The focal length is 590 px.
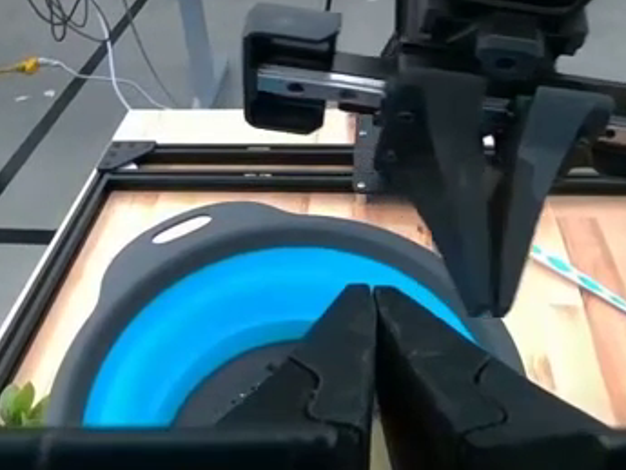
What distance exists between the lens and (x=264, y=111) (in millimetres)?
234

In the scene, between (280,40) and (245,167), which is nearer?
(280,40)

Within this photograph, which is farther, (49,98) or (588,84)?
(49,98)

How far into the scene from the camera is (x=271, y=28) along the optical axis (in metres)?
0.204

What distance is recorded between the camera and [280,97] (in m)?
0.230

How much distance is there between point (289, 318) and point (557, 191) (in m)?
0.463

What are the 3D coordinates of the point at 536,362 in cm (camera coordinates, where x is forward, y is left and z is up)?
(51.6, -19.6, -11.1)

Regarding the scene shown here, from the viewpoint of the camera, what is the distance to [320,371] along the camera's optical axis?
0.072m

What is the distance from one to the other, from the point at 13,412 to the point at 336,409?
374 mm

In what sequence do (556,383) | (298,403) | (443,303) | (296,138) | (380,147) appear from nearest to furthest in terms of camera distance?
1. (298,403)
2. (380,147)
3. (443,303)
4. (556,383)
5. (296,138)

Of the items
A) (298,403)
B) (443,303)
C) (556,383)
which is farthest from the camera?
(556,383)

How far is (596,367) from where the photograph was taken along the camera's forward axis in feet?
1.668

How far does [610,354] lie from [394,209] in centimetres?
26.7

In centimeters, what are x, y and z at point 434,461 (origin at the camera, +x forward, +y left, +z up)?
(7.0, -1.4, -2.7)

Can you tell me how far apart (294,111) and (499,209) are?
9.1cm

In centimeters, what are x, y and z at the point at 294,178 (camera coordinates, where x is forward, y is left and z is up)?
(70.4, 2.1, 6.8)

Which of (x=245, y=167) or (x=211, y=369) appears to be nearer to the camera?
(x=211, y=369)

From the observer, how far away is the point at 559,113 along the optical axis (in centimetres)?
19.6

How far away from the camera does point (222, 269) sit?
317mm

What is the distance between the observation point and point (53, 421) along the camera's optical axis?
9.42 inches

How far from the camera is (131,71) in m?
2.694

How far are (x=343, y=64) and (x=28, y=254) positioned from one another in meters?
1.902

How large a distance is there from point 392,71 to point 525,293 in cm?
42.3
